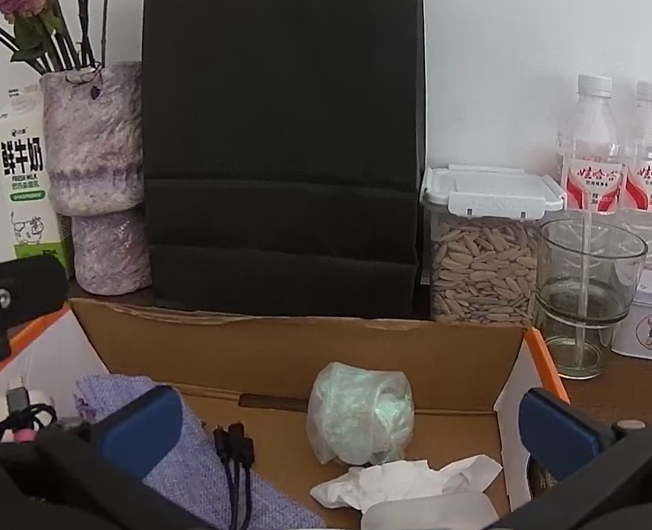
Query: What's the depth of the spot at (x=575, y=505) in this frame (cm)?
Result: 6.0 cm
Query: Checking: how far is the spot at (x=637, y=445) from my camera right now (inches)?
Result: 2.9 in
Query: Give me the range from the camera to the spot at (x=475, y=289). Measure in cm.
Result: 42.9 cm
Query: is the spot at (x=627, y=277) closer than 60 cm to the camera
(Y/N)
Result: Y
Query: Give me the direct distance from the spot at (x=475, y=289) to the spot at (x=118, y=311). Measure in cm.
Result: 28.7 cm
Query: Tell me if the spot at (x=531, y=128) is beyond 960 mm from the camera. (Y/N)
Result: N
